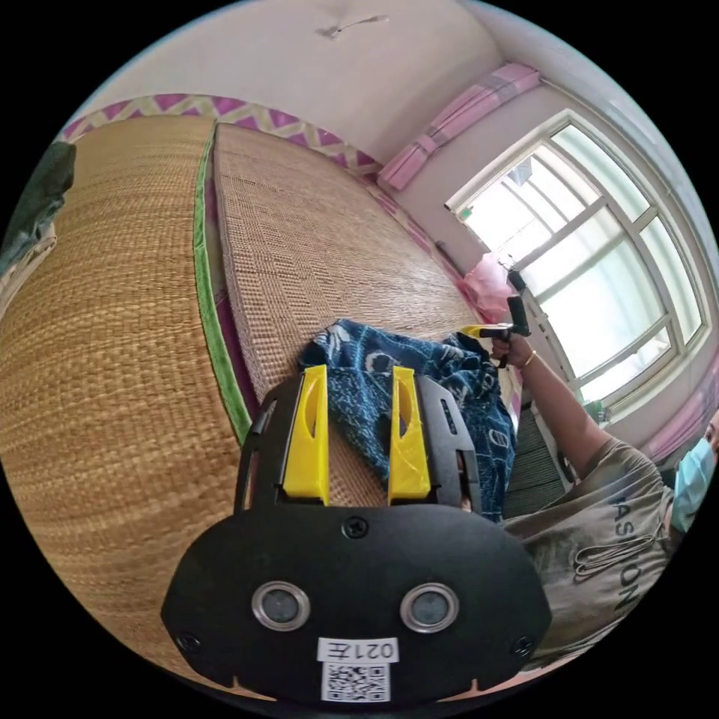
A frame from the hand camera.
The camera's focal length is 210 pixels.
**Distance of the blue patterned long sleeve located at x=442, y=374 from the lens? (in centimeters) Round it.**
About 37 cm from the camera.

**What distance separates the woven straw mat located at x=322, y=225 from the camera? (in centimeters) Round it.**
Depth: 43 cm.

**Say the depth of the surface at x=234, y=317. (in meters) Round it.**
Roughly 0.19 m.

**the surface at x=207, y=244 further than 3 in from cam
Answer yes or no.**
yes

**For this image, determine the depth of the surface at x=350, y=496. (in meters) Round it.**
The depth is 0.17 m.

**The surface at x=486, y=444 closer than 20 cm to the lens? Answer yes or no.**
no

